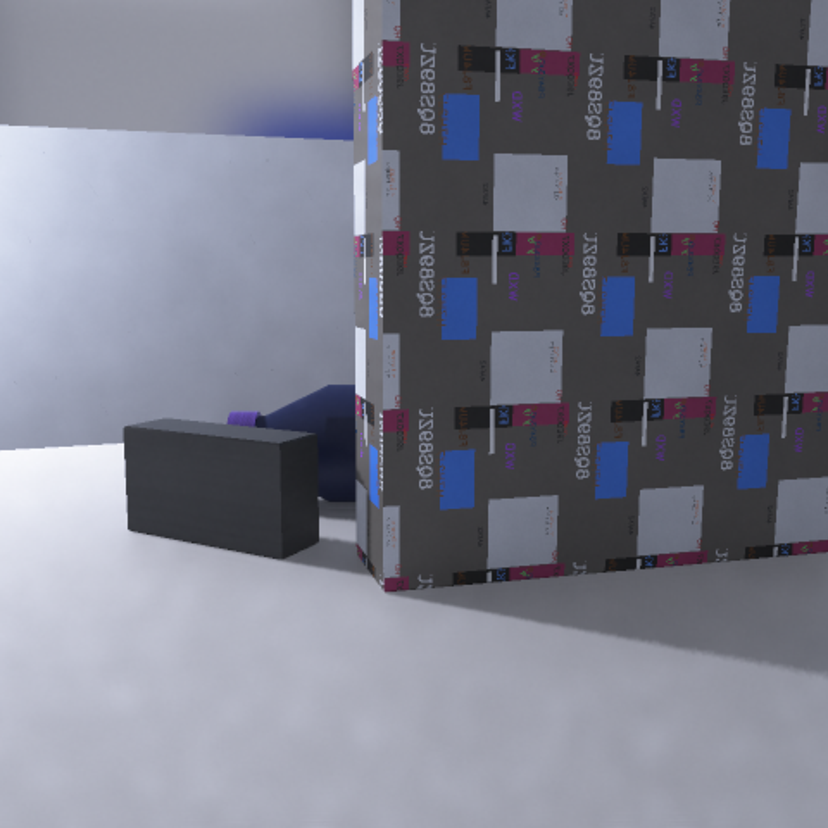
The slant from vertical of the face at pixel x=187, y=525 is 0 deg.
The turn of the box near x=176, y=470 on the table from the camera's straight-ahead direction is 62 deg.
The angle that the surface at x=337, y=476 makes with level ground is 67 deg.
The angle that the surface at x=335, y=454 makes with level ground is 90 deg.
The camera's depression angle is 9 deg.
